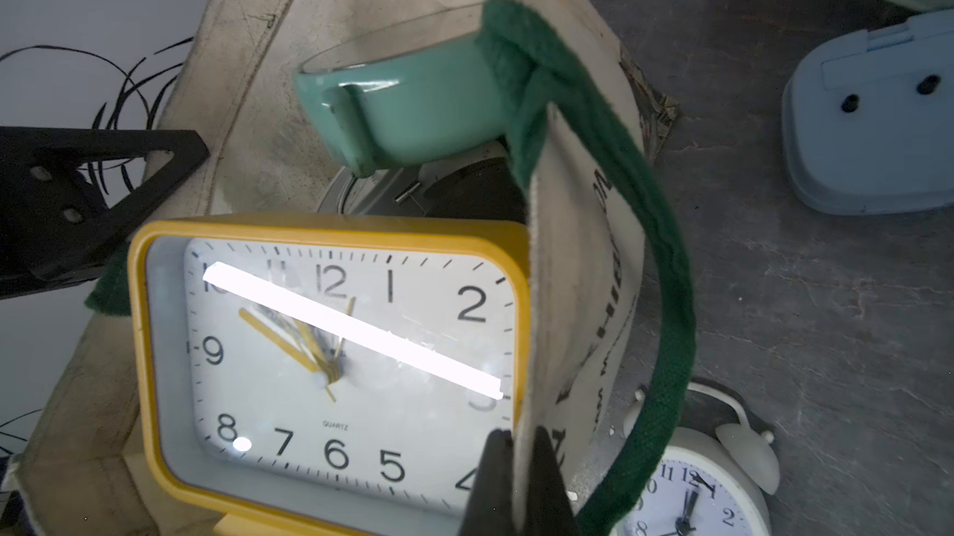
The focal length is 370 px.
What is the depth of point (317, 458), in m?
0.129
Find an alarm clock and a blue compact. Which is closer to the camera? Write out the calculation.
Alarm clock: pixel (334, 338), depth ~ 12.0 cm
Blue compact: pixel (911, 105), depth ~ 18.4 cm
Depths: 12.0 < 18.4
Closer: alarm clock
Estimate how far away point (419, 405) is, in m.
0.114
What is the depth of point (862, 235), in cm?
21.4
